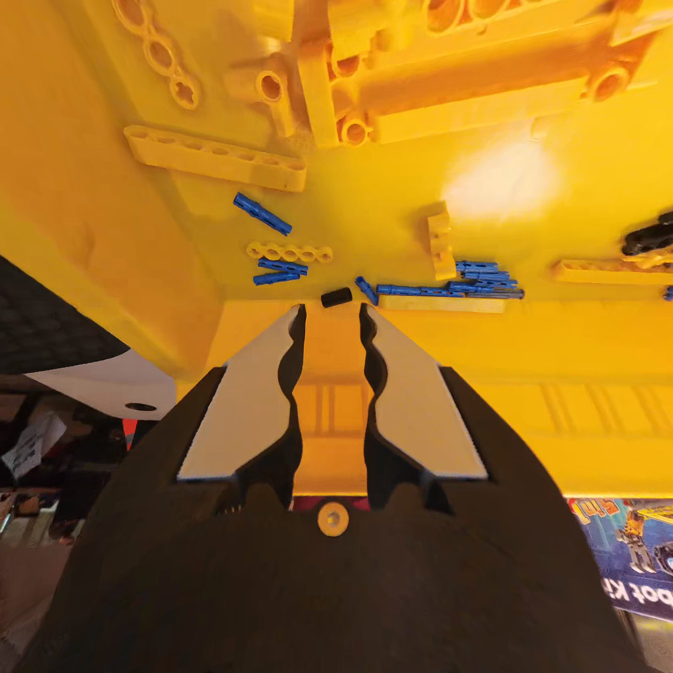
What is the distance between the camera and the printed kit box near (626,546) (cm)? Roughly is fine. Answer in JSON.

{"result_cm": 35}

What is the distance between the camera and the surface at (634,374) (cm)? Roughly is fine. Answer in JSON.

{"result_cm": 14}

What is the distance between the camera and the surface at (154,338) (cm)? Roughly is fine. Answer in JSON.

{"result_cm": 11}

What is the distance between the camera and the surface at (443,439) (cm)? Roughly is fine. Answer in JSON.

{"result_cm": 7}

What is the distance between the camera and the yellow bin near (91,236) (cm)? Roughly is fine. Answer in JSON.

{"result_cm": 8}

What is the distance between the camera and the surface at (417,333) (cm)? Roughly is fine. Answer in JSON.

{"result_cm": 15}

